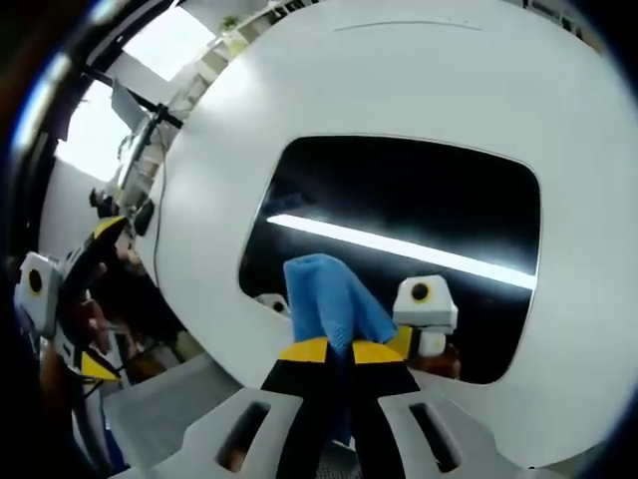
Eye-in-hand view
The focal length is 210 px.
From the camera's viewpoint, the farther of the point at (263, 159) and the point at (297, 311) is the point at (263, 159).
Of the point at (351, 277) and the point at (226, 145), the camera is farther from the point at (226, 145).
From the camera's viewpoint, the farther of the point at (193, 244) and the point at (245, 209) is the point at (193, 244).
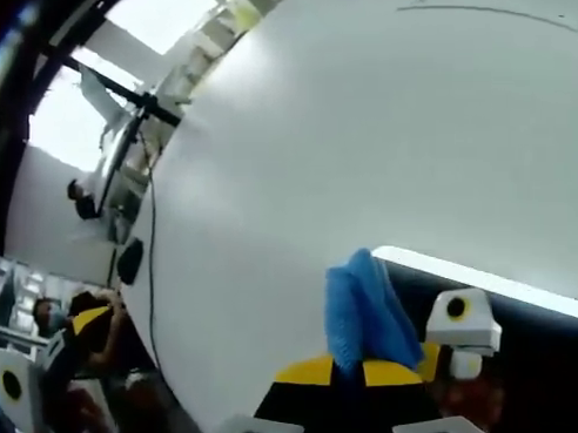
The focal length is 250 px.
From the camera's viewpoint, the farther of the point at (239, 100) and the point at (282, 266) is the point at (239, 100).
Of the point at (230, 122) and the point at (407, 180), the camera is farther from the point at (230, 122).
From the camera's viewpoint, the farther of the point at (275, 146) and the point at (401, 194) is the point at (275, 146).
